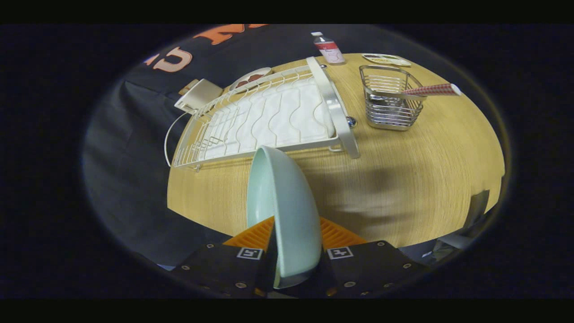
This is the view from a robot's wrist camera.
- I want to know how far point (x=394, y=241) is from the camera. Give it in cm. Roughly is fine. Tell me briefly.
- It's roughly 14 centimetres from the lens.
- Depth estimate for the wooden table near (x=403, y=179), please. Give it in cm. Roughly is fine. Tell me briefly.
- About 16 centimetres.
- Compute the depth of the white dish rack near (x=269, y=119) in camera coordinates. Give it in cm. Roughly is fine. Tell me briefly.
- The depth is 31 centimetres.
- Camera distance of point (x=324, y=201), in cm? Roughly is fine. Tell me briefly.
- The camera is 21 centimetres from point (x=324, y=201).
- Range to point (x=354, y=221), in cm? Roughly is fine. Tell me briefly.
- Estimated at 18 centimetres.
- Can you tell me whether point (x=173, y=147) or point (x=261, y=63) is closer to the camera? Tell me briefly.
- Point (x=261, y=63) is the nearer one.
- Tell me the distance from the viewpoint to point (x=189, y=179). Give it in cm. Roughly is fine. Tell me briefly.
- It's about 41 centimetres away.
